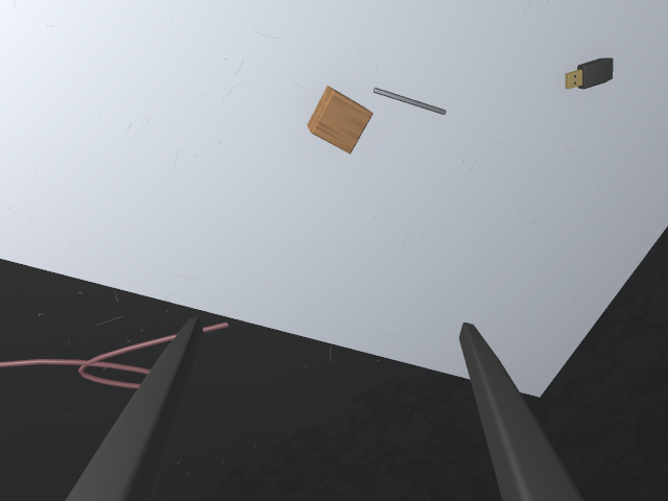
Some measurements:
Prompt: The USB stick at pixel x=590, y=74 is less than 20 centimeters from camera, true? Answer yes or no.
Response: No.

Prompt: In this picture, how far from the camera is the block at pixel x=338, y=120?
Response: Approx. 31.7 centimeters.

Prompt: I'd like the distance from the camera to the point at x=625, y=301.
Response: Approx. 147.8 centimeters.

